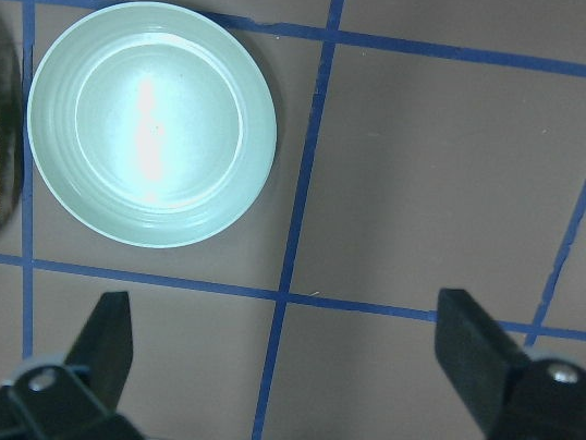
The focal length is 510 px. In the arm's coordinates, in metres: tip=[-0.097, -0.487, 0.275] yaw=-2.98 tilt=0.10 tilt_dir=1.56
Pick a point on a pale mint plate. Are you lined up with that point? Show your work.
Pale mint plate: pixel (151, 119)
Where the gripper would land: (272, 131)
Gap right in the image ≈ -0.098 m
Gap up in the image ≈ 0.008 m
Image right, in the arm's axes = (cos(yaw), sin(yaw)) = (cos(-2.98), sin(-2.98)) = (-0.987, -0.161)
Image up, in the arm's axes = (-sin(yaw), cos(yaw)) = (0.161, -0.987)
Move = gap right × image right + gap up × image up = -0.098 × (-0.987, -0.161) + 0.008 × (0.161, -0.987) = (0.098, 0.008) m
Target = tip + move = (-0.097, -0.487) + (0.098, 0.008) = (0.001, -0.479) m
Length of the move = √(0.098² + 0.008²) = 0.098 m
Lined up (within 0.02 m)? 0.098 ≥ 0.02, so no
